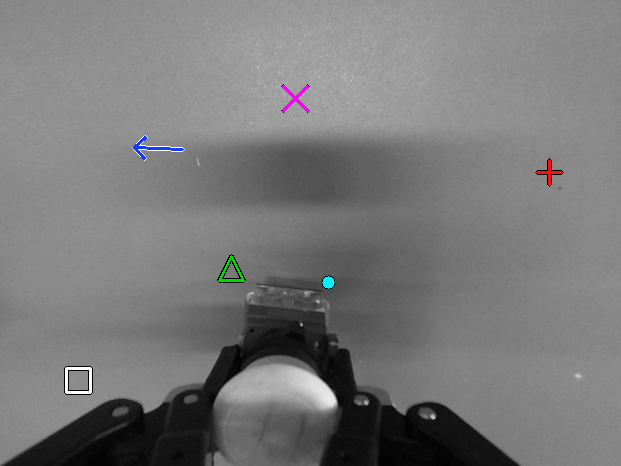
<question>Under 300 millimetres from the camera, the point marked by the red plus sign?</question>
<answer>yes</answer>
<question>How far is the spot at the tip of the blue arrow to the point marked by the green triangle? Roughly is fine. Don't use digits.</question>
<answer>seventy-four millimetres</answer>
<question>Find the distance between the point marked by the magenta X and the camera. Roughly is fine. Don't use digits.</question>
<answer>one hundred sixty-eight millimetres</answer>
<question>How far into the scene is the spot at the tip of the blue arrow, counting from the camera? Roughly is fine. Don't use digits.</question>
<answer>one hundred seventy-seven millimetres</answer>
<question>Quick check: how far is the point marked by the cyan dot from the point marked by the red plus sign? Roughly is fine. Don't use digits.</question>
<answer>one hundred sixteen millimetres</answer>
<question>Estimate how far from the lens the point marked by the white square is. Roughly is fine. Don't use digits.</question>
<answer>two hundred fourteen millimetres</answer>
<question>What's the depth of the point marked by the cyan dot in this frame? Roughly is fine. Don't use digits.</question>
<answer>one hundred ninety-one millimetres</answer>
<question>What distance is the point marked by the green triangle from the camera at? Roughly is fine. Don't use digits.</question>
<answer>one hundred ninety-one millimetres</answer>
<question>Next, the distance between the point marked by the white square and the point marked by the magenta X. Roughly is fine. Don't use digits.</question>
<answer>one hundred ninety-eight millimetres</answer>
